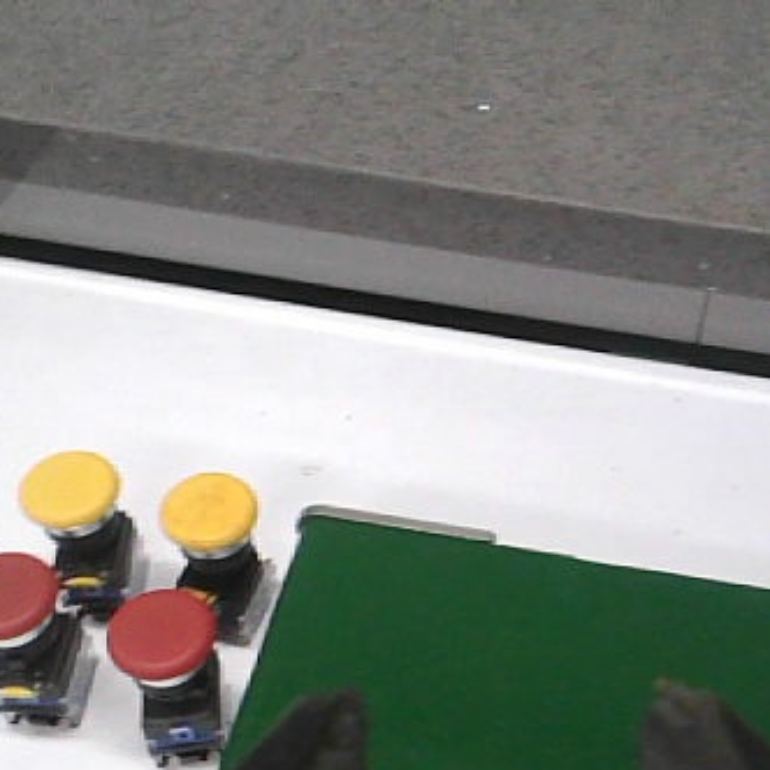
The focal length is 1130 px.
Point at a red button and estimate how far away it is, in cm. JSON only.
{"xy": [161, 636], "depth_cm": 40.6}
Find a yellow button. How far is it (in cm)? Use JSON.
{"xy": [68, 492], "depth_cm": 44.5}
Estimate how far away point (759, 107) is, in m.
0.603
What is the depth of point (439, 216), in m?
0.564
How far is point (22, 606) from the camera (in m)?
0.411
